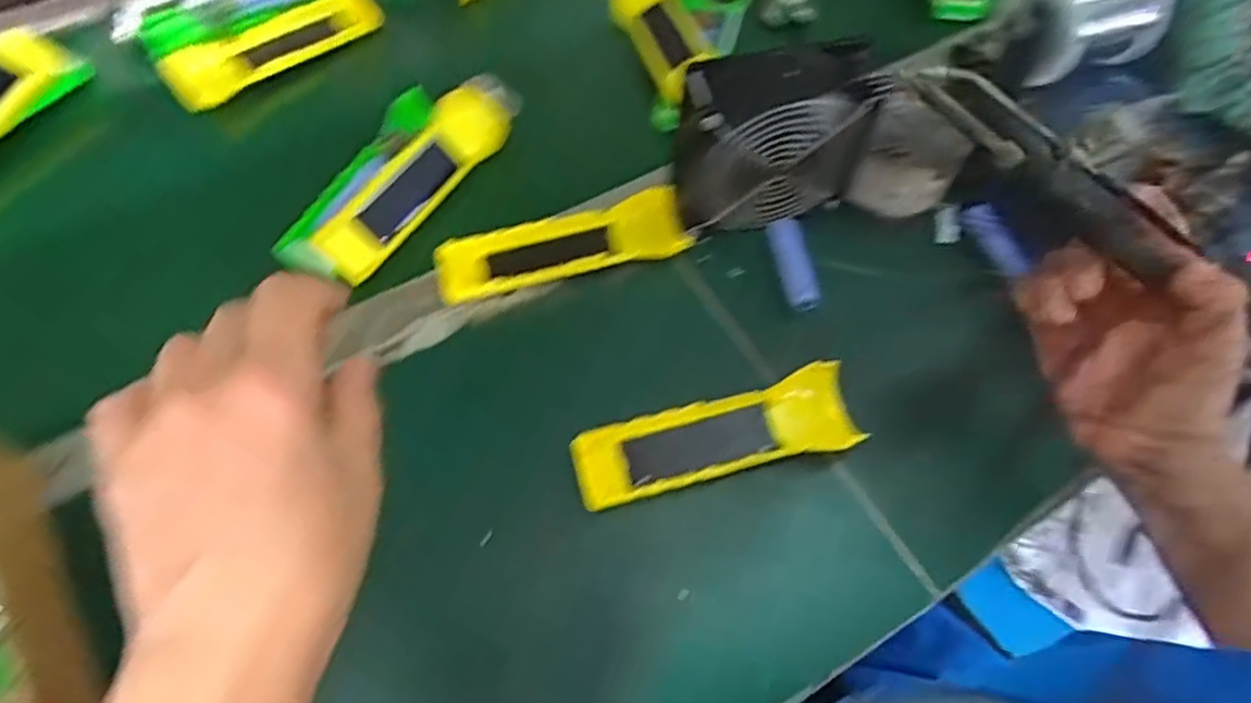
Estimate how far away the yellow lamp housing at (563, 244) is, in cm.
45.7
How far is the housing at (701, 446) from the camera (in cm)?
39.9
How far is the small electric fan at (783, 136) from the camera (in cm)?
43.5
